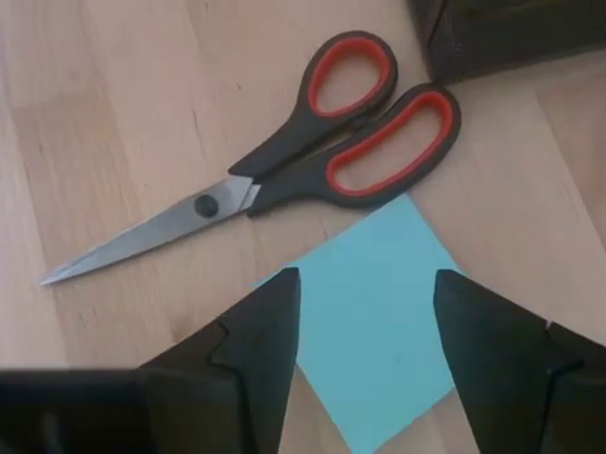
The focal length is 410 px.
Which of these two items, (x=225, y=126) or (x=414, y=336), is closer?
(x=414, y=336)

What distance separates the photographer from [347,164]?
18.2 cm

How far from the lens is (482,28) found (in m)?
0.15

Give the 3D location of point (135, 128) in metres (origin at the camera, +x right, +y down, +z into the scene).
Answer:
(-0.078, -0.046, 0.196)

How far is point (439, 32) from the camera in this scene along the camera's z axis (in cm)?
16.3

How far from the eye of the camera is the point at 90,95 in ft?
0.66

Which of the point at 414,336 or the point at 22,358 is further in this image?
the point at 22,358

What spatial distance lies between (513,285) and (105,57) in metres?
0.22

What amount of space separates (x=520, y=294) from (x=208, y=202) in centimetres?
13.9

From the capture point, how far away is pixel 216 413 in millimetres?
49

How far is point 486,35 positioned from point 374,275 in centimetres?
10.3

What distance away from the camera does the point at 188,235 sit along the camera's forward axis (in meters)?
0.18

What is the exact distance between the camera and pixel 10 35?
211mm

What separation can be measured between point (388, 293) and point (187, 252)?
88 millimetres

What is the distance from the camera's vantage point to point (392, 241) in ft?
0.56

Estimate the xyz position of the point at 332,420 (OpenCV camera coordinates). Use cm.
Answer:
(1.1, 7.2, 15.2)

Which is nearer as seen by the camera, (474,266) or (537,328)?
(537,328)

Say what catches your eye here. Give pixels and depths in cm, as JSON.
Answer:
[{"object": "red-handled scissors", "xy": [304, 139], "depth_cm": 17.9}]
